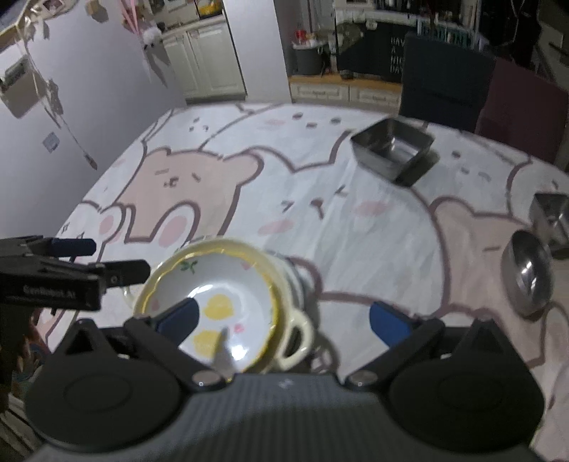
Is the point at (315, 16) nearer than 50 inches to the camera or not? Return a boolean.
False

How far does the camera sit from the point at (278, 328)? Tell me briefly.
Around 9.3 inches.

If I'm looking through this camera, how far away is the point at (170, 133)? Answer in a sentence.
I'd estimate 24.6 inches.

